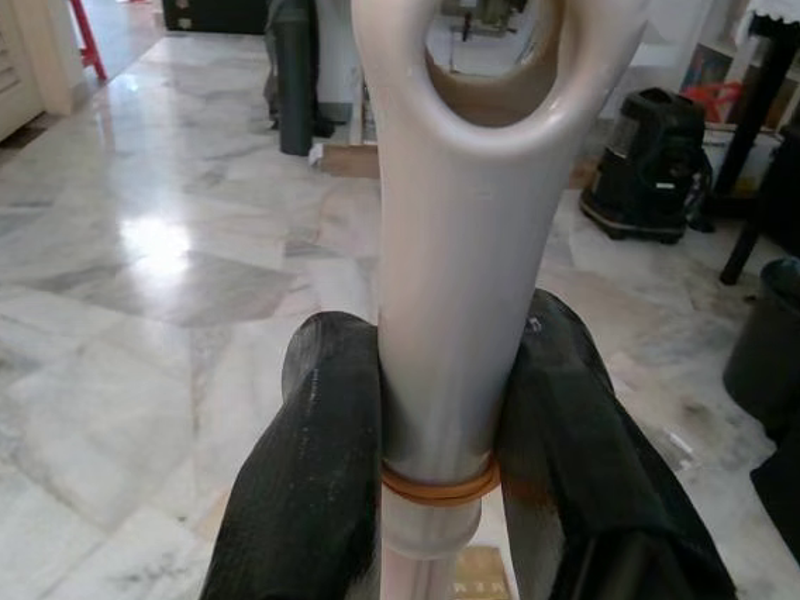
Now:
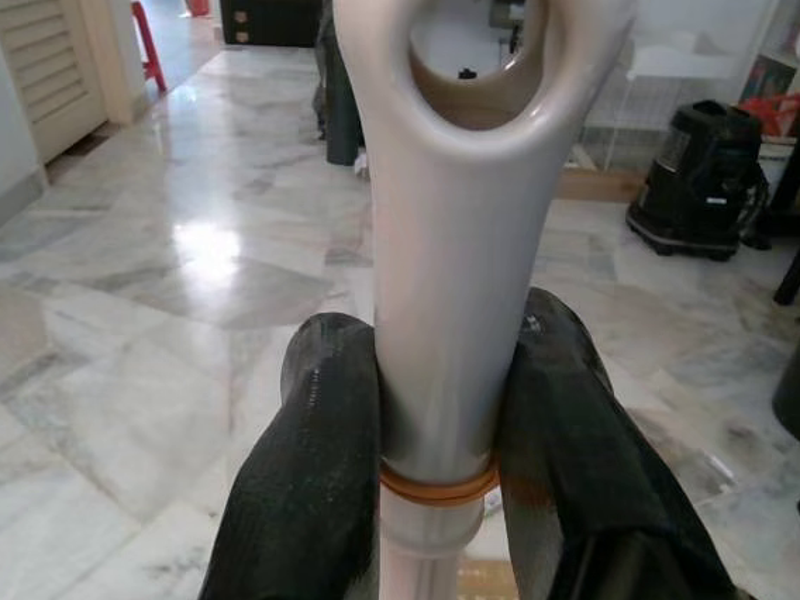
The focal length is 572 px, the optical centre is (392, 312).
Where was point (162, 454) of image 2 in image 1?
[125, 459]
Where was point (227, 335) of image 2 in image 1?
[187, 334]
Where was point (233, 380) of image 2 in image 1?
[195, 380]
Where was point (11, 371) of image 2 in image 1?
out of view
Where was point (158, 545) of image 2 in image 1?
[126, 554]
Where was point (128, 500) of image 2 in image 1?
[91, 510]
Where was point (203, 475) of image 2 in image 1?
[170, 479]
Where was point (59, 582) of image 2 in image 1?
out of view
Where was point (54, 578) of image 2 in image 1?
[14, 596]
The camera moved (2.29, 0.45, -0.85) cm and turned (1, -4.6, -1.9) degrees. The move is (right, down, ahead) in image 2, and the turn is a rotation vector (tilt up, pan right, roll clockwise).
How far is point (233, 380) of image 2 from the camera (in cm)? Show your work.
Same point in image 1: (195, 380)
Lens distortion: small
With the camera's turn undone = (195, 380) rotated by (-1, 4.6, 1.9) degrees = (242, 383)
Parallax in x = 242 − 233 = 9 px, too small to triangulate
Estimated depth ≈ 121.2 cm
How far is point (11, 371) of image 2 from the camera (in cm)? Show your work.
Same point in image 1: out of view, so can't triangulate
Estimated depth ≈ 120.6 cm
